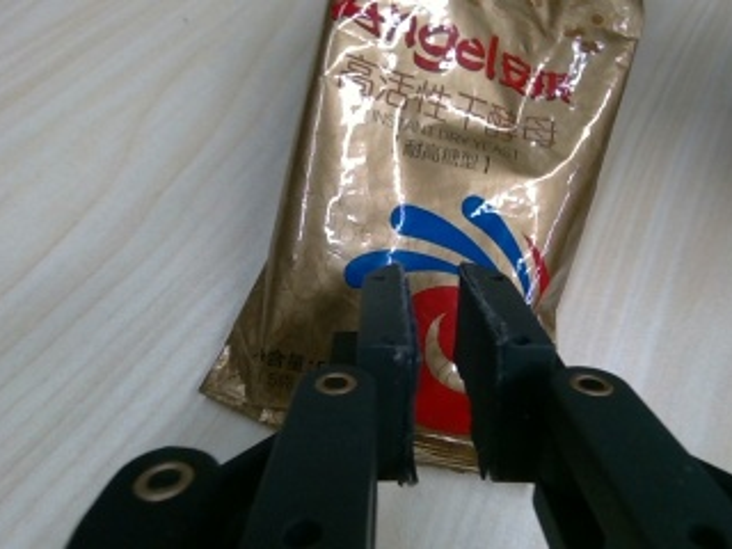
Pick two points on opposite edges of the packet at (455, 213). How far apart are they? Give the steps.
True size ≈ 7.5 cm
Endpoints: (293, 159), (575, 253)
Apparent size = √((575 − 293)² + (253 − 159)²) = 297 px
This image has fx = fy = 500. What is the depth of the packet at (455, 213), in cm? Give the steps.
Distance from the camera = focal length × true size ÷ apparent size = 500 × 7.5 ÷ 297 = 12.6 cm
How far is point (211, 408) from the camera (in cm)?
13.0
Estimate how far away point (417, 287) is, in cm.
10.9
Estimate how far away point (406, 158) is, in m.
0.11
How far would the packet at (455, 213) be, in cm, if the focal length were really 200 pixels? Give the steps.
Distance from the camera = focal length × true size ÷ apparent size = 200 × 7.5 ÷ 297 = 5.1 cm
